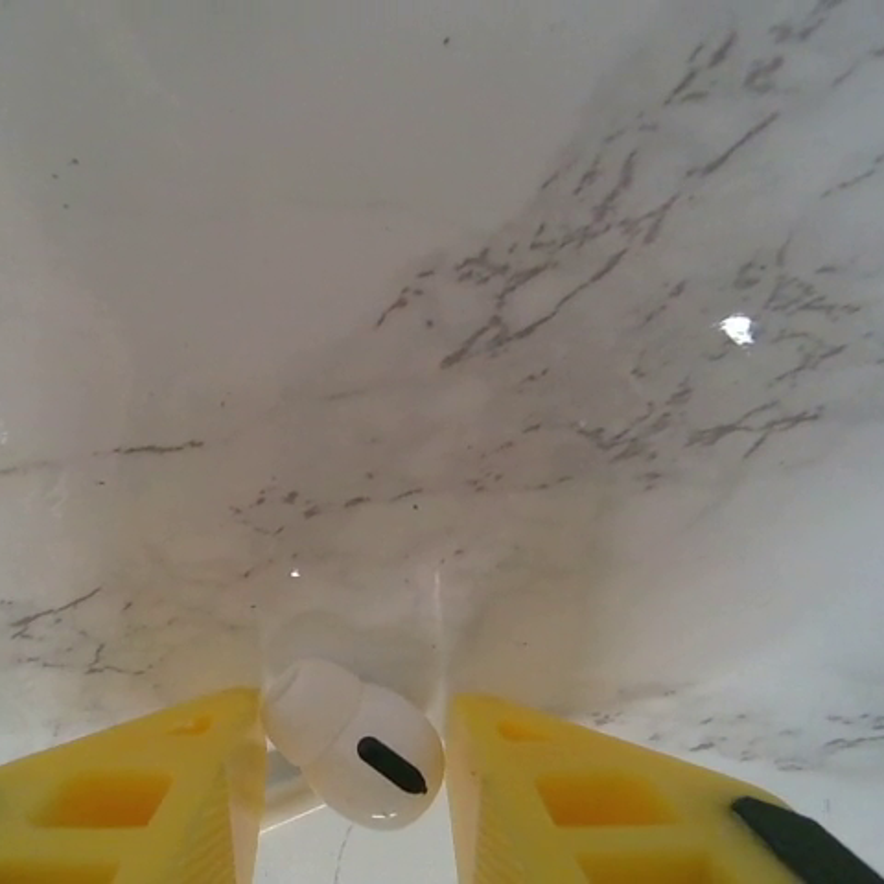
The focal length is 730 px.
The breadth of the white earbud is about 15 millimeters.
